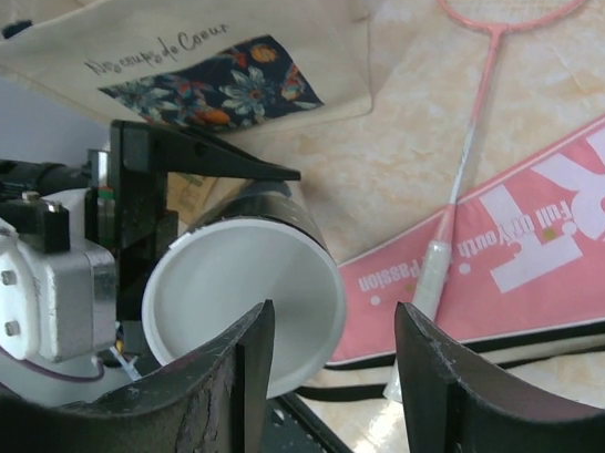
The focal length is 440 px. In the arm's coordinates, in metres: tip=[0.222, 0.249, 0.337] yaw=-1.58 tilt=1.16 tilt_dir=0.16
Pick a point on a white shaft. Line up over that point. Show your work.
White shaft: at (436, 266)
Spot straight below the gripper: (337, 312)
Gap right in the picture ≈ -0.006 m (as if seen from straight overhead; perspective puts the point's pixel right of the landing spot)
Gap up in the picture ≈ 0.080 m
Picture right, in the arm's axes = (cos(yaw), sin(yaw)) = (cos(-1.58), sin(-1.58)) = (-0.009, -1.000)
Picture up, in the arm's axes = (-sin(yaw), cos(yaw)) = (1.000, -0.009)
Move = gap right × picture right + gap up × picture up = -0.006 × (-0.009, -1.000) + 0.080 × (1.000, -0.009) = (0.080, 0.005) m
New position = tip + move = (0.222, 0.249) + (0.080, 0.005) = (0.302, 0.254) m
Length of the move = √(0.080² + 0.005²) = 0.080 m
Lined up before moving (within 0.02 m)? 0.080 ≥ 0.02, so no
